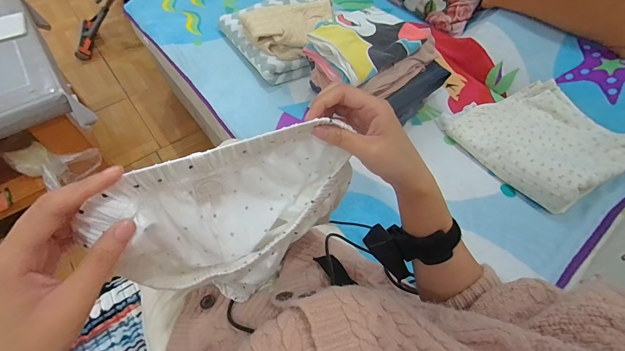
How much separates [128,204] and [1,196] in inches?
44.29

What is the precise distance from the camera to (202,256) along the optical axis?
31.0 cm

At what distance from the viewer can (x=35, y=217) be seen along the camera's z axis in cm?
19.1

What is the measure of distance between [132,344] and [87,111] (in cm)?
67.8

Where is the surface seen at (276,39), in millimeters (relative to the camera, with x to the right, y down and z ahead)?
(-96, -364, 834)

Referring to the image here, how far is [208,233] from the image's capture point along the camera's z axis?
297 millimetres

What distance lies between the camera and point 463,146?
0.730 meters

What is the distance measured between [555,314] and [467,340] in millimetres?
69

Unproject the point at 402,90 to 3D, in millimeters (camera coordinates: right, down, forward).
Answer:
(216, -204, 745)

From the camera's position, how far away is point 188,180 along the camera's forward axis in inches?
10.20

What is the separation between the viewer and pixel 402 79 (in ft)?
2.385

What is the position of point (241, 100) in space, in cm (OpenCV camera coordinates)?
(-19.2, -20.5, 85.7)

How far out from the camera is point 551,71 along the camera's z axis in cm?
76.0

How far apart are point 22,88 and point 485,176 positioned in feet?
3.958

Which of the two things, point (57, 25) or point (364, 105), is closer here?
point (364, 105)

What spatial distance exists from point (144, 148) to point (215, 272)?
3.914 feet

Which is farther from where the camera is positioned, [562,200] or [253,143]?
[562,200]

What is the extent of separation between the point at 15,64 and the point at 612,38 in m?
1.587

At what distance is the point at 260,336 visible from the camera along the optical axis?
30.3 cm

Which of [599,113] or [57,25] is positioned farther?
[57,25]

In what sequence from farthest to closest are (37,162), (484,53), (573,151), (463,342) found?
1. (37,162)
2. (484,53)
3. (573,151)
4. (463,342)

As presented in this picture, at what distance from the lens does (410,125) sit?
0.798 m

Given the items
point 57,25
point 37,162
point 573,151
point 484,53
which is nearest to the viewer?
point 573,151
